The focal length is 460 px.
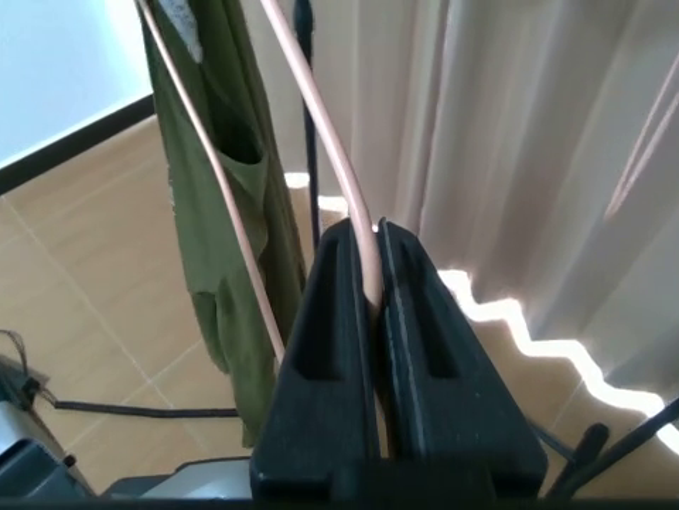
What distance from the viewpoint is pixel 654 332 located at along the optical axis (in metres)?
0.999

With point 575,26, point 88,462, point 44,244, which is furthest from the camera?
point 44,244

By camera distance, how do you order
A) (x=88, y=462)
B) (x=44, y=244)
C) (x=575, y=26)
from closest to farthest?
1. (x=575, y=26)
2. (x=88, y=462)
3. (x=44, y=244)

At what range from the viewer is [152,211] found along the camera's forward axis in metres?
1.597

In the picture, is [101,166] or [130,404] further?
[101,166]

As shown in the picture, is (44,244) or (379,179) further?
(44,244)

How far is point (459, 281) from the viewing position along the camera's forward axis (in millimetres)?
1300

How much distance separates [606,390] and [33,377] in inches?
58.77

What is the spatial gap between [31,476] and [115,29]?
1.776 metres

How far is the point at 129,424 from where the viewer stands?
113.8 centimetres

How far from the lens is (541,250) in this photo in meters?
1.042

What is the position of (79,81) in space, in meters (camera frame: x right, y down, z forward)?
(-0.982, -0.657, 1.724)

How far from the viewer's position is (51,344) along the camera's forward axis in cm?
129.7

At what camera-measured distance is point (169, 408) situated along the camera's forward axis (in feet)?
3.806

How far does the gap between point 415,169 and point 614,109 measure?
0.457 meters

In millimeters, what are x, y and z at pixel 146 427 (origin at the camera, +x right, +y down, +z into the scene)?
(-477, 427, 1130)

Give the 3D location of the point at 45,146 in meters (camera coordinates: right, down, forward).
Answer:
(-1.119, -0.413, 1.736)

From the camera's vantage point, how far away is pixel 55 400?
1186 mm

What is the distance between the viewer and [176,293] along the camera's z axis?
4.526ft

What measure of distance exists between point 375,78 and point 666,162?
566 mm

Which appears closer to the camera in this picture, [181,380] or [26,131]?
[181,380]

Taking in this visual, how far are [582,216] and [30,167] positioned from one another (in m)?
1.876

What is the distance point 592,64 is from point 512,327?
72.2 cm
